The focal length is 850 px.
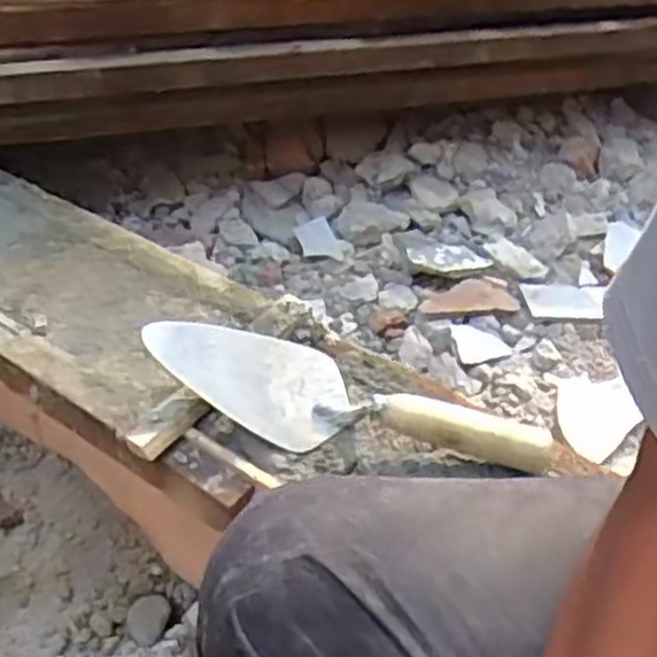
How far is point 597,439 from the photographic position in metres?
0.907

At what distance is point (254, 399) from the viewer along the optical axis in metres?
0.678

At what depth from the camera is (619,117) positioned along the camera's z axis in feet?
4.279

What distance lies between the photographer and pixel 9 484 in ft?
2.796

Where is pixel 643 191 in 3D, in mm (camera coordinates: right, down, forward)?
(447, -192, 1220)

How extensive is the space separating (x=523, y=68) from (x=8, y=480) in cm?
80.0

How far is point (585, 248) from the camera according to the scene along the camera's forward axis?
1.116 m

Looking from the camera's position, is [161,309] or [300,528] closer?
[300,528]

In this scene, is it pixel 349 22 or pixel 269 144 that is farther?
pixel 269 144

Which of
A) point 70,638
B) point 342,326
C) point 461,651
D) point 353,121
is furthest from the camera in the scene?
point 353,121

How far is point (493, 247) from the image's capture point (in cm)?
110.1

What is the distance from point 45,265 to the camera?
2.738ft

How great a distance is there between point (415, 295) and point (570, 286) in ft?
0.661

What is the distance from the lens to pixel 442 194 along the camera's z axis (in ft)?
3.741

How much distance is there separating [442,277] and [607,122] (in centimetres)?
43.1

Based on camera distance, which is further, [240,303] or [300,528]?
[240,303]

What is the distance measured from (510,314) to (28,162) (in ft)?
2.130

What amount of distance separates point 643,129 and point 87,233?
0.893m

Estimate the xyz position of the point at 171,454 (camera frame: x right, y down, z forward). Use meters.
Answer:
(-0.123, 0.099, 0.666)

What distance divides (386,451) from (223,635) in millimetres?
304

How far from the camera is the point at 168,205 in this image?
1146mm

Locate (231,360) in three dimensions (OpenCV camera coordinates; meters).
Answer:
(-0.077, 0.026, 0.683)

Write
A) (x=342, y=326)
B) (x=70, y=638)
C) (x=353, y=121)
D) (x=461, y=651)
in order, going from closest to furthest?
1. (x=461, y=651)
2. (x=70, y=638)
3. (x=342, y=326)
4. (x=353, y=121)
